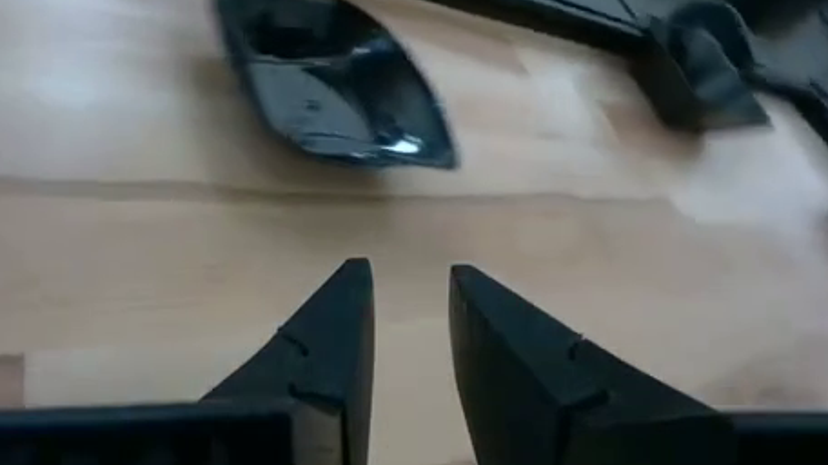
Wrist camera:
By how much, and which way, is the black plate at (x=342, y=95) off to the side of the gripper?
1.9 cm to the left
What is the up/down distance the TCP must travel in the tool frame to align with the black plate at (x=342, y=95)?
1.1 cm up
From the tips of the fingers, how far forward along the approach axis is the black plate at (x=342, y=95)?
12.6 cm
